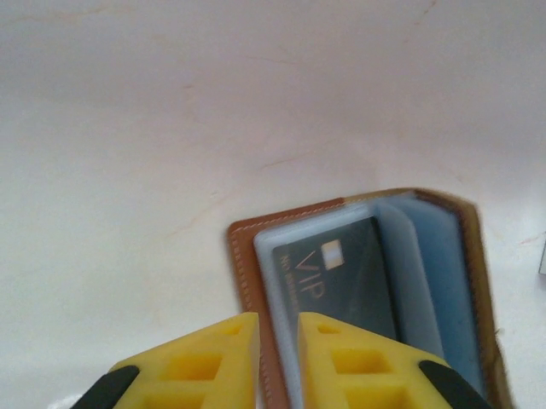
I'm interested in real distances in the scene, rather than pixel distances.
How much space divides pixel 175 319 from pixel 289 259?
0.054 meters

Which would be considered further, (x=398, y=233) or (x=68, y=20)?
(x=398, y=233)

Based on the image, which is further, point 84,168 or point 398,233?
point 398,233

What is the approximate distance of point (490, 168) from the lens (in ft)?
0.640

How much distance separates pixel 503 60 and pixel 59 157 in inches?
9.53

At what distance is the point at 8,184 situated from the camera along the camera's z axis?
11.7 cm

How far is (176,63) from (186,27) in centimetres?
1.6

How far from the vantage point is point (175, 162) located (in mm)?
136

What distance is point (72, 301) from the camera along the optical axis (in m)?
0.123

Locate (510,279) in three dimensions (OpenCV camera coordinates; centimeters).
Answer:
(14.2, 4.6, 19.9)

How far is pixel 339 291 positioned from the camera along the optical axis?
0.156 m

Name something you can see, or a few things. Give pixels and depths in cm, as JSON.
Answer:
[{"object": "brown leather card holder", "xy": [243, 256], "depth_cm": 14.3}, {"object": "dark credit card", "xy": [341, 281], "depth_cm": 15.7}]

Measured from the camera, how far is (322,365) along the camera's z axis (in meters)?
0.063

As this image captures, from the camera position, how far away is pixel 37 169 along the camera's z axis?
0.120 metres

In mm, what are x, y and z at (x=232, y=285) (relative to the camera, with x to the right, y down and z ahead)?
(-17, 35, 143)

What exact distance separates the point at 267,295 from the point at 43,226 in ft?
0.295

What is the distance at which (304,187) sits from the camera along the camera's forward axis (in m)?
0.155

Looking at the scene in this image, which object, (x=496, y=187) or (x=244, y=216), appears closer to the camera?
(x=244, y=216)
